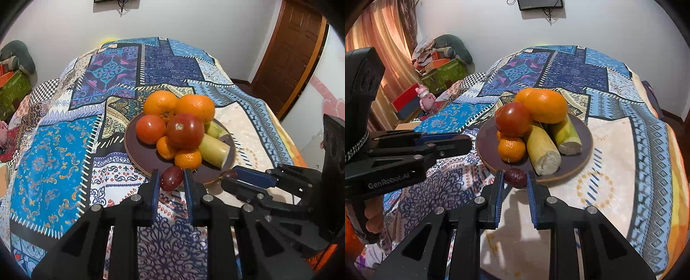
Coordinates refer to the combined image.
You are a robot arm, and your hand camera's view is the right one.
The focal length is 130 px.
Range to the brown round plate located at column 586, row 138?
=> about 7.5 inches
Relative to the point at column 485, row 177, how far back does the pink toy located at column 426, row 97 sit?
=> about 23.5 inches
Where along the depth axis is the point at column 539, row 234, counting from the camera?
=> about 4.6 inches
